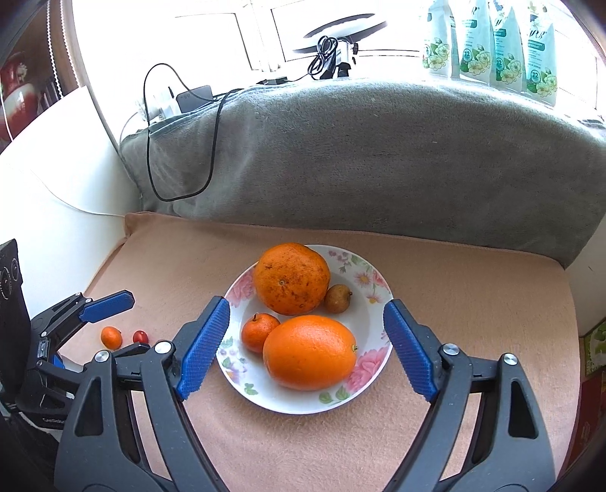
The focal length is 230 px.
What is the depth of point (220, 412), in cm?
17.6
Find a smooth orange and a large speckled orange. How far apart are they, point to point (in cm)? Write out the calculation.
Smooth orange: pixel (255, 330), depth ≈ 20.0 cm
Large speckled orange: pixel (291, 277), depth ≈ 20.7 cm
Difference in the image plane ≈ 6.0 cm
Depth difference = 20.7 − 20.0 = 0.7 cm
Total distance = √(difference in the image plane² + depth difference²) = √(6.0² + 0.7²) = 6.0 cm
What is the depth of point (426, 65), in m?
0.246
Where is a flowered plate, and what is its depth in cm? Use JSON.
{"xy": [242, 368], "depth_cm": 19.2}
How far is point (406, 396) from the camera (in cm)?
15.7
